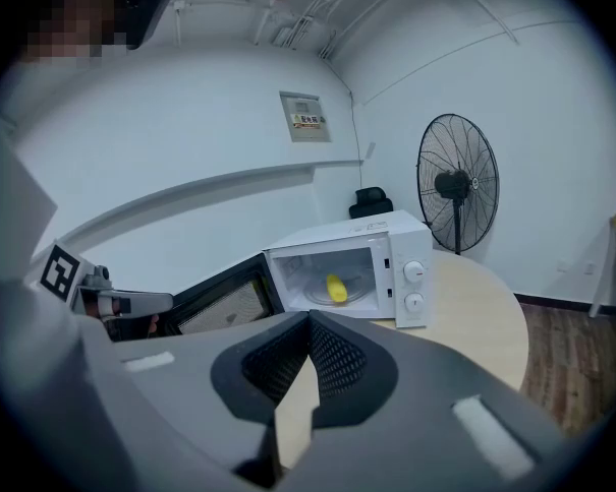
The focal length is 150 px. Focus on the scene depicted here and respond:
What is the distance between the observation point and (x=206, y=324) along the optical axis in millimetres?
308

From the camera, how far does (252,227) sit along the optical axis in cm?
120.9

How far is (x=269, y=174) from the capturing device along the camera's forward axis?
122.2 cm

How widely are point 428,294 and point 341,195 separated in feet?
4.398

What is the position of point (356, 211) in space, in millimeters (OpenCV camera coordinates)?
(478, -333, 1438)

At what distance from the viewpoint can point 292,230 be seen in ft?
4.517

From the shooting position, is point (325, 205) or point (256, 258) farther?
point (325, 205)

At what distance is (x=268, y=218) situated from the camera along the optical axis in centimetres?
126.3

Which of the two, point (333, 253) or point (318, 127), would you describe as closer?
point (333, 253)

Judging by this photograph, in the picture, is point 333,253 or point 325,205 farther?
point 325,205

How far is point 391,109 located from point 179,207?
205.8 cm

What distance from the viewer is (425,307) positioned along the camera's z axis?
27.9 centimetres

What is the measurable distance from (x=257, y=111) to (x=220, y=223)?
3.153 feet

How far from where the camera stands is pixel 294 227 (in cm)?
138.2

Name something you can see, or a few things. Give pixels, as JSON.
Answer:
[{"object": "standing fan", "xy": [459, 181]}]

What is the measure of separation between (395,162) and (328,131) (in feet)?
2.417

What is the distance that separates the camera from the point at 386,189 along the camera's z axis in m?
1.451

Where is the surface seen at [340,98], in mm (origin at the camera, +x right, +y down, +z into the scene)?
(363, -1677, 1292)
